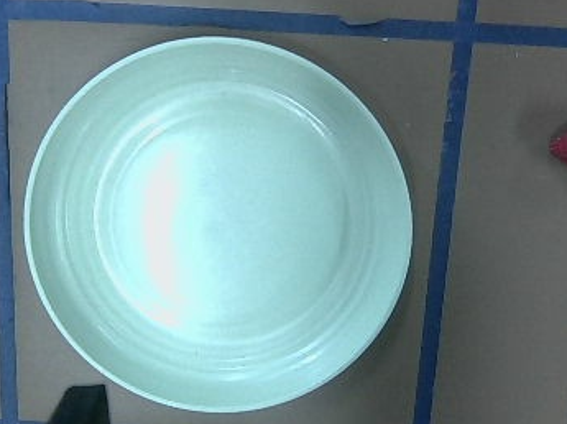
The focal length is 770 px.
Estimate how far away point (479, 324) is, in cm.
43.2
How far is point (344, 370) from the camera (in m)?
0.44
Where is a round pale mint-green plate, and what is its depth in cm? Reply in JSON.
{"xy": [217, 216], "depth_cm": 40.9}
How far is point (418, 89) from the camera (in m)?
0.40
